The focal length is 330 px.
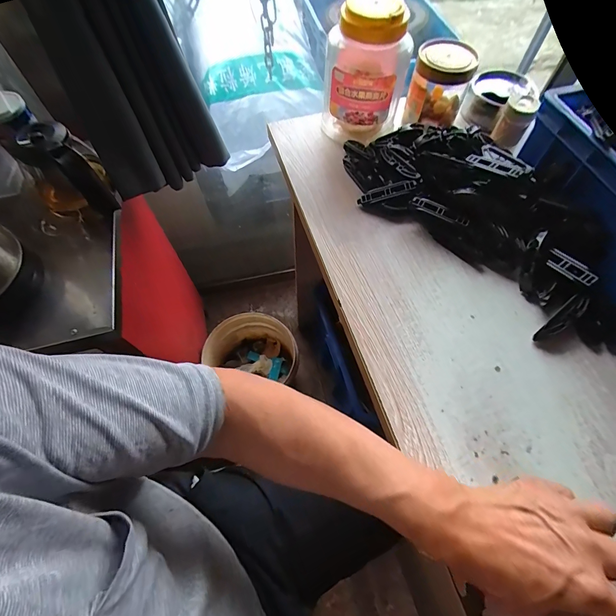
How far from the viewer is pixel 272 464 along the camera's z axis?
11.24 inches

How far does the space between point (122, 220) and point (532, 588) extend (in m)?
0.68

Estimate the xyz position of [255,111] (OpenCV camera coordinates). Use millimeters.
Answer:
(-158, -592, 992)

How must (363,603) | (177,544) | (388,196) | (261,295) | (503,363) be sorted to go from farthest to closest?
(261,295) > (363,603) > (388,196) > (503,363) > (177,544)

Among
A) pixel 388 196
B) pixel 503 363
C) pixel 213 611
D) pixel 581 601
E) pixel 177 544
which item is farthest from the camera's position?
pixel 388 196

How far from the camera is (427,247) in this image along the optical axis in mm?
444

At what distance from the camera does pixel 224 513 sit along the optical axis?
0.40 m

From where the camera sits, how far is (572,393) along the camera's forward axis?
0.35 m

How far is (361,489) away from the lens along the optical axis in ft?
0.89

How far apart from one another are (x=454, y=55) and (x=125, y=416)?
60.7 cm

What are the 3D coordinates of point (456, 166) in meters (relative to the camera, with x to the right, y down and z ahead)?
(0.200, -0.190, 0.442)

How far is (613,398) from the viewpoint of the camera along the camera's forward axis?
0.35m

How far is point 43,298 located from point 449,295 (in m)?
0.57

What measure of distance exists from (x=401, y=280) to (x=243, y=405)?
0.25m

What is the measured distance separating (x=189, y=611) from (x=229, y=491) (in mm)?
176

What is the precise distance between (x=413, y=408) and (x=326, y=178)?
35.4cm

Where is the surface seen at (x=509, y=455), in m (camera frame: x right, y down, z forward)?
(0.199, 0.146, 0.327)

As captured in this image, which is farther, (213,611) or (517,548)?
(213,611)

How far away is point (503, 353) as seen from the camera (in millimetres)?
376

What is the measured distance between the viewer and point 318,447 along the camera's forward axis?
282 millimetres

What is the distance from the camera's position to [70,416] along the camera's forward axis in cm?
20.5

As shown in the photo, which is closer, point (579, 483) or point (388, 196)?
point (579, 483)

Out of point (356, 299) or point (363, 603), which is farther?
point (363, 603)
